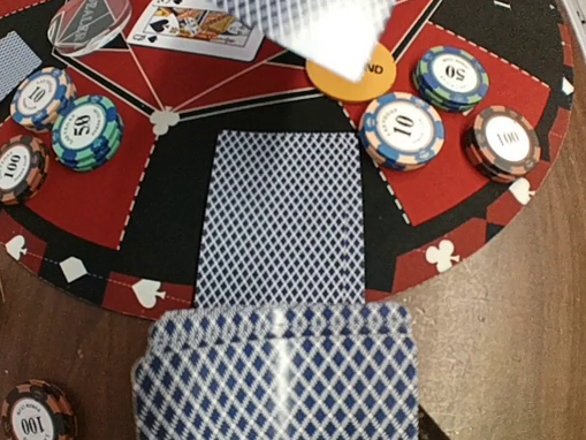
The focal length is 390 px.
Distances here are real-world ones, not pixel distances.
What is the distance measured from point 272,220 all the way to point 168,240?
4.8cm

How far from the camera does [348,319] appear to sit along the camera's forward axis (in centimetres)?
7.2

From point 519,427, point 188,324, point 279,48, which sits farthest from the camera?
point 279,48

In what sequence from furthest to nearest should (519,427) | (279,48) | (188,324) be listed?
(279,48) → (519,427) → (188,324)

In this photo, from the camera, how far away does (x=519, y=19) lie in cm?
21.4

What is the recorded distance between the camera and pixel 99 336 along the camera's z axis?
15.8 centimetres

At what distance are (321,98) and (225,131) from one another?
5.2 centimetres

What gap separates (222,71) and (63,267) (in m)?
0.131

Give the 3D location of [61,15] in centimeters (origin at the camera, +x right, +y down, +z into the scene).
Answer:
(-16.0, -14.1, 21.0)

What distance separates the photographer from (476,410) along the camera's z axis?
14.5 centimetres

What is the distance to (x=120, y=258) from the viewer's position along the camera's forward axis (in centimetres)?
16.7

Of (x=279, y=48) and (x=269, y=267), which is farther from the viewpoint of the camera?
(x=279, y=48)

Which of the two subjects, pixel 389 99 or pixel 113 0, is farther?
pixel 113 0

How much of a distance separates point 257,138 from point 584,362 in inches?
7.88

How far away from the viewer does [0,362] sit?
5.99 inches

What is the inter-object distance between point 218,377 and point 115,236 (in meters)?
0.127

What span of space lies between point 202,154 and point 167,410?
0.139 metres

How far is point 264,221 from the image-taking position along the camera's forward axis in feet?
0.553

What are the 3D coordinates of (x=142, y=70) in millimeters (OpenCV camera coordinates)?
(-87, -85, 200)

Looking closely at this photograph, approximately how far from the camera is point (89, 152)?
0.173 m

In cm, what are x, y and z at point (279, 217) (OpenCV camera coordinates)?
(-0.6, -0.1, 16.9)

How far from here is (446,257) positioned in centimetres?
16.5

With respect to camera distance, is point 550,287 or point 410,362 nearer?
point 410,362
